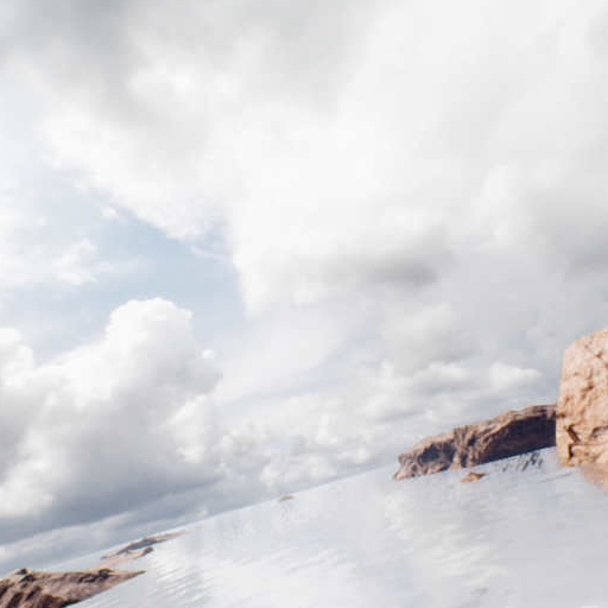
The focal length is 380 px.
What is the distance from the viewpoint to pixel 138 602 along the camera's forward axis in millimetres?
75284

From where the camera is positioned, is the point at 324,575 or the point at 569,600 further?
the point at 324,575

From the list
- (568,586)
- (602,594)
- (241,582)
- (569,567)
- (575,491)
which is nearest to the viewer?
(602,594)

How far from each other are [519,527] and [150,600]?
6838 cm

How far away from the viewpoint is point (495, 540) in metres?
47.0

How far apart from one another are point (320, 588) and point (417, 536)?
20.5 m

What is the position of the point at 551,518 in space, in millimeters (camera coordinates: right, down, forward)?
(33122, 28537, 49349)

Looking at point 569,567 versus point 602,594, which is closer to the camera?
point 602,594

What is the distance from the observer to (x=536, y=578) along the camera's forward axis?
108 feet

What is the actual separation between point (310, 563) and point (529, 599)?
44011 mm

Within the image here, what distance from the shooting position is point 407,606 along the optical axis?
35.6m

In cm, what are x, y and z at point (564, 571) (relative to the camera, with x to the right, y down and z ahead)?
(2311, 2363, 3269)

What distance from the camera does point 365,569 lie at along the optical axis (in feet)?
170

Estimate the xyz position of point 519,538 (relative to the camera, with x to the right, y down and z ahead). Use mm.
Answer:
(26346, 28498, 45223)

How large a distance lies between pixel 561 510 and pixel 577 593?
2849 centimetres

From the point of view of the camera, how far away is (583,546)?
3684 cm

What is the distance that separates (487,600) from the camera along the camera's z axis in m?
31.9

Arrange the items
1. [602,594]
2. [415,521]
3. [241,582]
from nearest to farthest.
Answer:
[602,594]
[241,582]
[415,521]

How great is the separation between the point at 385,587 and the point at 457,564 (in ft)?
28.3

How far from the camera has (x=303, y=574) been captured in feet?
194

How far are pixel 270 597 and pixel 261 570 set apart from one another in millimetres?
21528

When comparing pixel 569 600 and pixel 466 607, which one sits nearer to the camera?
pixel 569 600

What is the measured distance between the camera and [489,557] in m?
41.9
